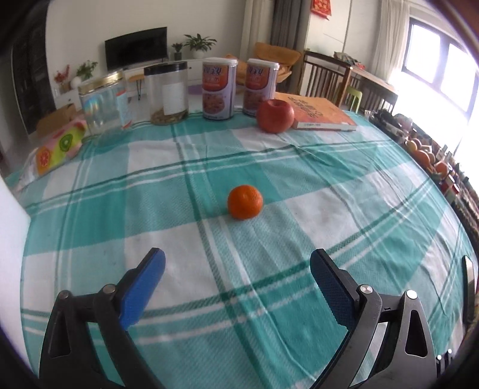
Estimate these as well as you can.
Query: To give the black lid more sideways clearance from the orange book, which way should the black lid be slid in the image, right or left?
Result: left
Query: Were both items moved onto the same ray from the camera without changing their distances, which would be the occluded one, the black lid or the orange book?
Result: the orange book
Query: In a NumPy image array indexed as img[row, col] with row 0 at the top, is the row index of the small orange mandarin located at (245, 199) smaller than that of the black lid?
Result: no
Query: Making a collage where they overlap and the real depth order is kept, which of the black lid or the orange book goes behind?
Result: the orange book
Query: Reading across the image the way English is read, which one comes later, the red apple or the black lid?
Result: the red apple
Query: If someone said the small orange mandarin located at (245, 199) is farther from the camera than the red apple, would they be wrong or right?
Result: wrong
